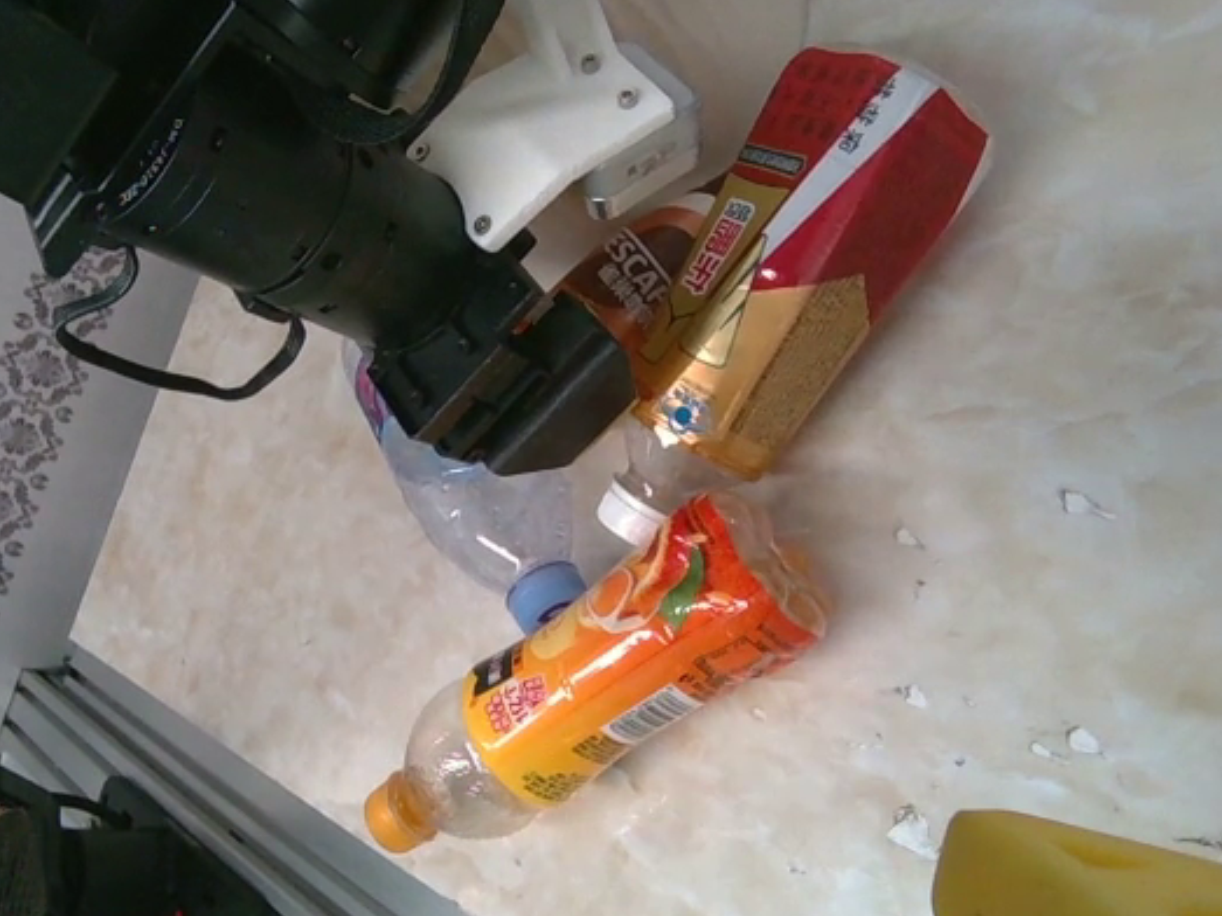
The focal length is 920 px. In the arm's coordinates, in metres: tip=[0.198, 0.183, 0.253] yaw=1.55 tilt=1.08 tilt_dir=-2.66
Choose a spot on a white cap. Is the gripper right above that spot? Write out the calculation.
White cap: pixel (625, 512)
Going straight down, the gripper lands at: (1059, 897)
Gap right in the picture ≈ -0.104 m
Gap up in the picture ≈ 0.137 m
Picture right, in the arm's axes = (cos(yaw), sin(yaw)) = (cos(1.55), sin(1.55)) = (0.021, 1.000)
Picture up, in the arm's axes = (-sin(yaw), cos(yaw)) = (-1.000, 0.021)
Move = gap right · picture right + gap up · picture up = -0.104 · (0.021, 1.000) + 0.137 · (-1.000, 0.021) = (-0.139, -0.101) m
Target = tip + move = (0.198, 0.183) + (-0.139, -0.101) = (0.059, 0.082) m
Distance to move = √((-0.139)² + (-0.101)²) = 0.172 m
Lined up (within 0.02 m)? 0.172 ≥ 0.02, so no
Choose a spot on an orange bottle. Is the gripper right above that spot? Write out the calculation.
Orange bottle: pixel (706, 611)
Going straight down, the gripper lands at: (1059, 897)
Gap right in the picture ≈ -0.067 m
Gap up in the picture ≈ 0.086 m
Picture right, in the arm's axes = (cos(yaw), sin(yaw)) = (cos(1.55), sin(1.55)) = (0.021, 1.000)
Picture up, in the arm's axes = (-sin(yaw), cos(yaw)) = (-1.000, 0.021)
Move = gap right · picture right + gap up · picture up = -0.067 · (0.021, 1.000) + 0.086 · (-1.000, 0.021) = (-0.087, -0.065) m
Target = tip + move = (0.198, 0.183) + (-0.087, -0.065) = (0.111, 0.118) m
Distance to move = √((-0.087)² + (-0.065)²) = 0.109 m
Lined up (within 0.02 m)? 0.109 ≥ 0.02, so no
